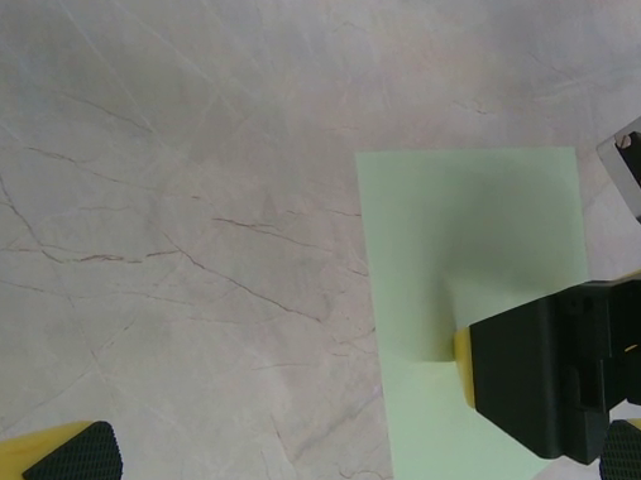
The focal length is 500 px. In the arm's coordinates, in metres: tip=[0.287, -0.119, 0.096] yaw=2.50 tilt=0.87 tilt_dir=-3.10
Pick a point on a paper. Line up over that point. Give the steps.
Paper: pixel (476, 231)
Where the gripper would land: (181, 383)
Gap right in the picture ≈ 0.150 m
Gap up in the picture ≈ 0.057 m
Picture right, in the arm's axes = (cos(yaw), sin(yaw)) = (cos(2.50), sin(2.50)) = (-0.801, 0.598)
Picture up, in the arm's axes = (-sin(yaw), cos(yaw)) = (-0.598, -0.801)
Move = gap right · picture right + gap up · picture up = 0.150 · (-0.801, 0.598) + 0.057 · (-0.598, -0.801) = (-0.154, 0.044) m
Target = tip + move = (0.287, -0.119) + (-0.154, 0.044) = (0.133, -0.075) m
Length of the move = √((-0.154)² + 0.044²) = 0.160 m
Already lined up (within 0.02 m)? 0.160 ≥ 0.02, so no
